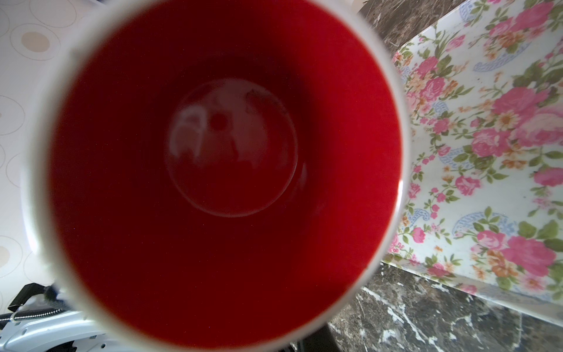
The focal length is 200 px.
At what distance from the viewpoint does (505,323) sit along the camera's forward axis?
151mm

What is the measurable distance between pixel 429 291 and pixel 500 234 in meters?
0.081

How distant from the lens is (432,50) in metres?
0.267

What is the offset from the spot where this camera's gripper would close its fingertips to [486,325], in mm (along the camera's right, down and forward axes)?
(168, 65, 65)

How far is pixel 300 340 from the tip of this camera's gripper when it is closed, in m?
0.038

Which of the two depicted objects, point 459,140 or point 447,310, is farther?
point 459,140

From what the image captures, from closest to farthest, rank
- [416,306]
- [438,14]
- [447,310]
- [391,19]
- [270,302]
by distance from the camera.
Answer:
[270,302]
[447,310]
[416,306]
[438,14]
[391,19]

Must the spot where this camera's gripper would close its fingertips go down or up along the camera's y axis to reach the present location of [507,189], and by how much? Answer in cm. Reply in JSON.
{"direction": "up", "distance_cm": 3.8}

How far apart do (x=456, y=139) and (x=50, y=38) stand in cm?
101.1

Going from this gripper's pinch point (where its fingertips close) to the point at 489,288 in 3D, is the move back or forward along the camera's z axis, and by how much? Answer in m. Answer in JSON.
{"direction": "forward", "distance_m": 0.063}

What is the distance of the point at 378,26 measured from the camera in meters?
0.395

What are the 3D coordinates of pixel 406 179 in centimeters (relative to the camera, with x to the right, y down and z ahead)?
(3.9, 0.2, 6.1)

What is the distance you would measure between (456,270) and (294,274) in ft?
0.648

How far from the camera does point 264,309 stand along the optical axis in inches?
2.57

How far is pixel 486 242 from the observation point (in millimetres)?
170

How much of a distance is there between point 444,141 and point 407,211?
0.084 meters

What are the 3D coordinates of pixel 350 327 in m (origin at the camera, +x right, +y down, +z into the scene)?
(0.094, 0.196, 0.267)

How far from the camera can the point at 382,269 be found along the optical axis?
25.0 cm

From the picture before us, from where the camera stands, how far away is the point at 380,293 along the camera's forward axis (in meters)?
0.244

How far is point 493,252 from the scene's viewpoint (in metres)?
0.165

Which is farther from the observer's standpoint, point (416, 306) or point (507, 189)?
point (416, 306)

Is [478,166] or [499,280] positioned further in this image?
[478,166]

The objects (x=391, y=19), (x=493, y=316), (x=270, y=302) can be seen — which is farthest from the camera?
(x=391, y=19)

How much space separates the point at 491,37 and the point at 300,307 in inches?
12.37

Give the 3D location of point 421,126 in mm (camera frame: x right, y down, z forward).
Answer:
(178, -56, 250)

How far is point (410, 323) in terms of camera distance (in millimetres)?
207

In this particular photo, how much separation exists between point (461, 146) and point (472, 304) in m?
0.139
